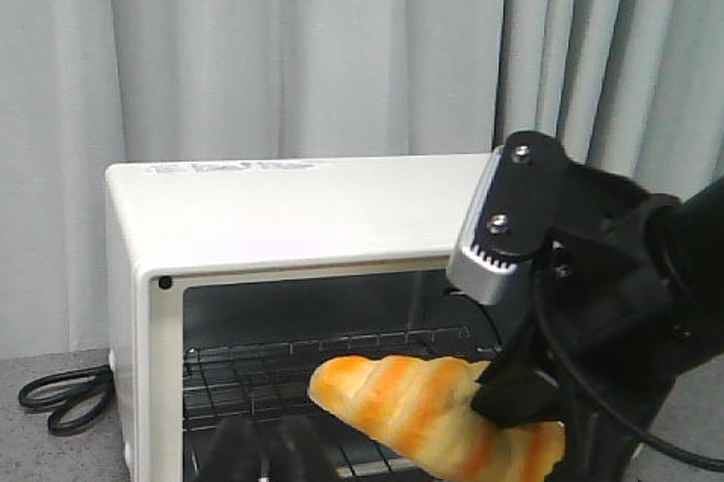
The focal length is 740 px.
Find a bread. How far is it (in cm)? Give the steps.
Location: (405, 402)
Edge pixels: (426, 468), (453, 358)
Size in pixels = √((453 − 426)² + (468 − 358)²) = 113 px
True size ≈ 6.6 cm
Distance from the camera = focal length × true size ÷ size in pixels = 740 × 6.6 ÷ 113 = 43.2 cm
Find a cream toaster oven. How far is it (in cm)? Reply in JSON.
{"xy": [254, 271], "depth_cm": 39.9}
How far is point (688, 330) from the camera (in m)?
0.284
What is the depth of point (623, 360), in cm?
30.0
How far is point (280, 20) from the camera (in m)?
0.670
